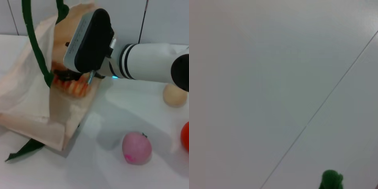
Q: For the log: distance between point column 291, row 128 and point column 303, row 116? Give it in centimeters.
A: 3.5 centimeters
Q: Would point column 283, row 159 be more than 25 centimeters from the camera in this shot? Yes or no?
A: Yes
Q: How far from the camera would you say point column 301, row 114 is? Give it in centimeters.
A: 46.5 centimeters
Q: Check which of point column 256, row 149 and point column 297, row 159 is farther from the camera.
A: Point column 297, row 159
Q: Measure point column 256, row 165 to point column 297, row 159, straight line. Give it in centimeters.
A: 10.1 centimeters
